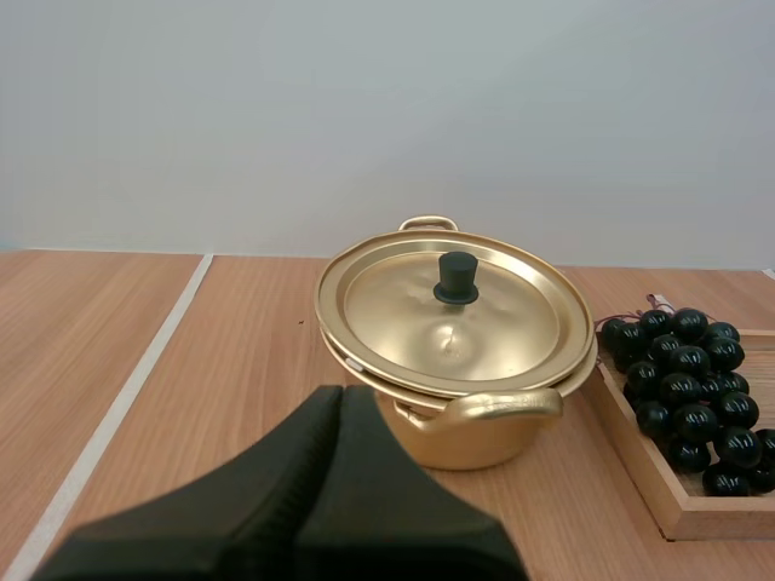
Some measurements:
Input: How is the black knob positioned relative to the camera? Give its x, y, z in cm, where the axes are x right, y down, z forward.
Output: (3.7, 0.3, 28.2)
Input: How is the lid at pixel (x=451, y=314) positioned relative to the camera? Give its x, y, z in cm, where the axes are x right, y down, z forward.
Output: (3.4, 1.8, 27.8)
